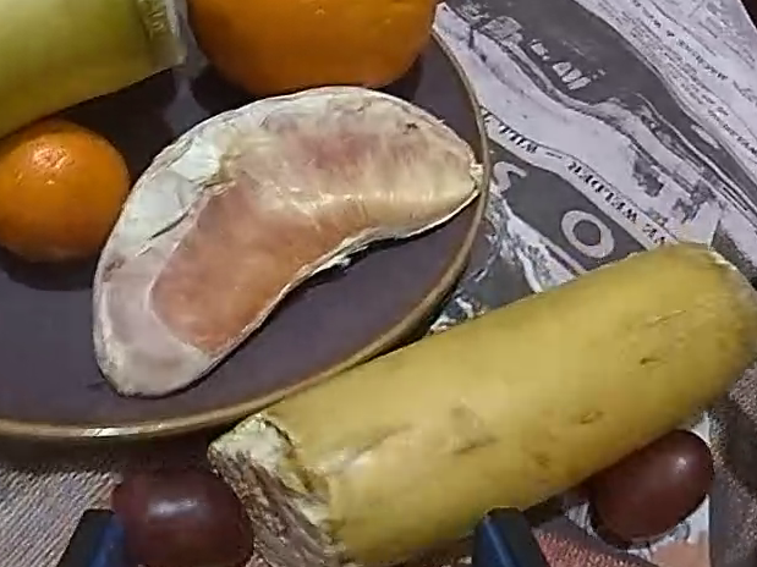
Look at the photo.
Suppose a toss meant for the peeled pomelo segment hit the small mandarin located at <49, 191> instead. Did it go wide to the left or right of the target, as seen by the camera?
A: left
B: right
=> A
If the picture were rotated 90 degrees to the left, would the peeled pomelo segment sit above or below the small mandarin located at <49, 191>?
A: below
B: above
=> B
